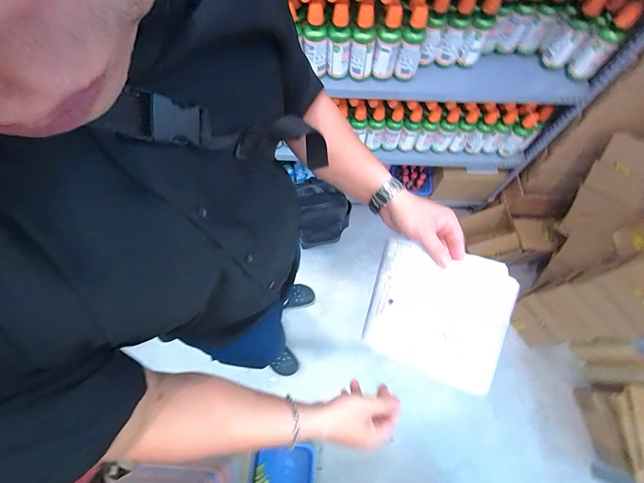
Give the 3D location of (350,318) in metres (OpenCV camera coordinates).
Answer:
(0.137, 0.363, 1.318)

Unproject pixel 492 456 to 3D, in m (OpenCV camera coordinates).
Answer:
(0.689, 0.873, 1.135)

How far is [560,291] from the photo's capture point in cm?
102.5

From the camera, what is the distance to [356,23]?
2.511 feet

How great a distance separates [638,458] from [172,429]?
4.925 feet

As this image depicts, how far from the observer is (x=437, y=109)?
981mm

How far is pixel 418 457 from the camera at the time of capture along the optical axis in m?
1.16

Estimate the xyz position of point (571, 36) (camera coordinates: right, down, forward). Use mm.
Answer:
(724, -595, 813)

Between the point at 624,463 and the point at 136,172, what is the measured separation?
1.66 m

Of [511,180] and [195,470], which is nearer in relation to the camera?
[195,470]

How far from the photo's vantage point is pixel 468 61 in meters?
0.90

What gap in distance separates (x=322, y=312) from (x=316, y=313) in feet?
0.09

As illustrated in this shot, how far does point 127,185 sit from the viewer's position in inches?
6.68

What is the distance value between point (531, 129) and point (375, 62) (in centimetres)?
65.1

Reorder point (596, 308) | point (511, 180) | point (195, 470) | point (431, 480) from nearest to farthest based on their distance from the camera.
point (195, 470), point (596, 308), point (431, 480), point (511, 180)

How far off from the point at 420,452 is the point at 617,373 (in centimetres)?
87.6

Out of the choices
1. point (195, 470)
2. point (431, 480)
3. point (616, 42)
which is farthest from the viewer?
point (431, 480)

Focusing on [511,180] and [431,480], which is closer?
[431,480]

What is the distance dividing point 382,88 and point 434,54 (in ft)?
0.58

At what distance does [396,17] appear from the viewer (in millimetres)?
733

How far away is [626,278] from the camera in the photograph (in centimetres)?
81.1

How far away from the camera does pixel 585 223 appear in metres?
1.06

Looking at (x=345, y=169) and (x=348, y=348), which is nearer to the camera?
(x=345, y=169)
